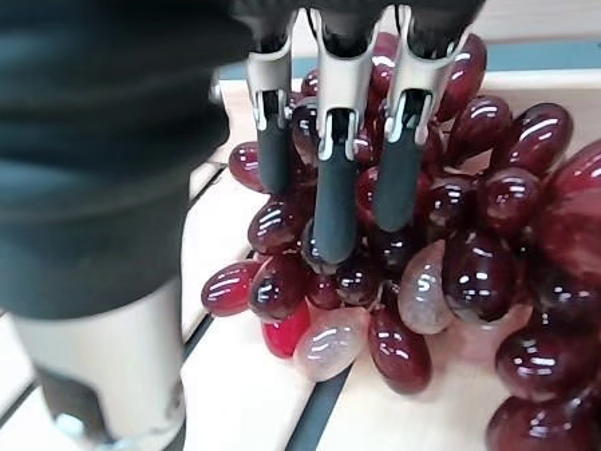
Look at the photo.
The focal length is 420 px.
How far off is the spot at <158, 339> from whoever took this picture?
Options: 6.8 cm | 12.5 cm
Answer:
6.8 cm
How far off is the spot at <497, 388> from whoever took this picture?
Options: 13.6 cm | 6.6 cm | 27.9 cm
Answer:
13.6 cm
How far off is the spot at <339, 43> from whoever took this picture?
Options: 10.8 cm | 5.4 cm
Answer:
10.8 cm
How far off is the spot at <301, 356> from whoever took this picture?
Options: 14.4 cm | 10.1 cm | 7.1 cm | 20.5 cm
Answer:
14.4 cm
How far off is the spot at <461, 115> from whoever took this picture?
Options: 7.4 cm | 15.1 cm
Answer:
15.1 cm
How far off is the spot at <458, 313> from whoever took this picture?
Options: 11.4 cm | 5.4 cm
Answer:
11.4 cm
